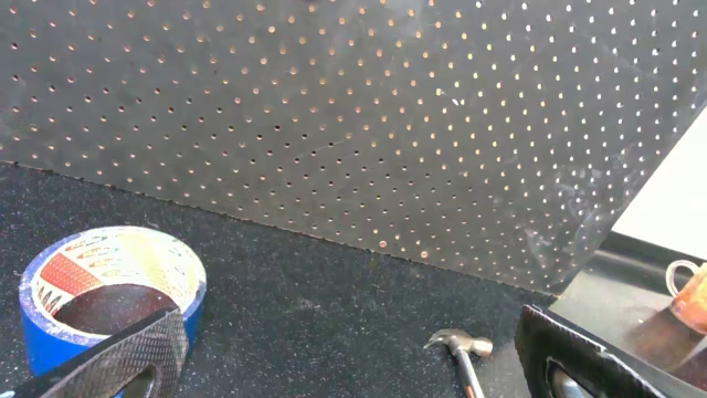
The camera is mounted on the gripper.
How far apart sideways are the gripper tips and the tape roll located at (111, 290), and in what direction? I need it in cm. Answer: left 16.9 centimeters
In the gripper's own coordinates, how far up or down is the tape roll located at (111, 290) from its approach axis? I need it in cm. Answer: down 9.7 centimeters
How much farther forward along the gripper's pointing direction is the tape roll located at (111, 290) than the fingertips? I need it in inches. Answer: roughly 4.5 inches
